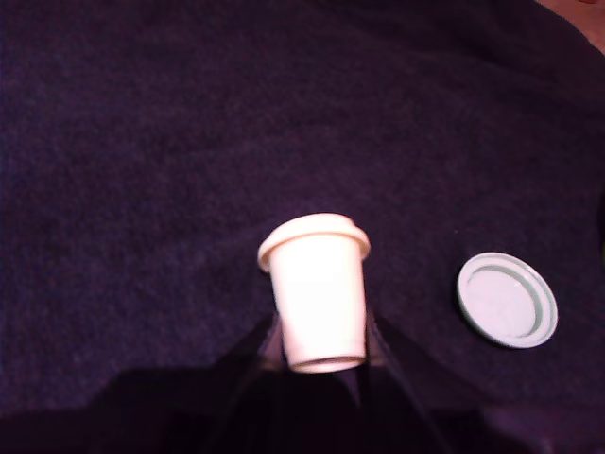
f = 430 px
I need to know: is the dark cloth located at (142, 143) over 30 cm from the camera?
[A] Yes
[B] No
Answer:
[B] No
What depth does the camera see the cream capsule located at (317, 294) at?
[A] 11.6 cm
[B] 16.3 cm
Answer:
[A] 11.6 cm
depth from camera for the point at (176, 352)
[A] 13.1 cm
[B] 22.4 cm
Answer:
[A] 13.1 cm
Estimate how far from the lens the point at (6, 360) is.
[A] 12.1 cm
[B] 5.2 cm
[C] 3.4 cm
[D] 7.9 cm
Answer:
[A] 12.1 cm
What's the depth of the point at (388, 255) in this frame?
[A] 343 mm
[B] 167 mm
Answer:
[B] 167 mm
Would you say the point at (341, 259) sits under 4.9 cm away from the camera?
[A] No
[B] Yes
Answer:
[A] No
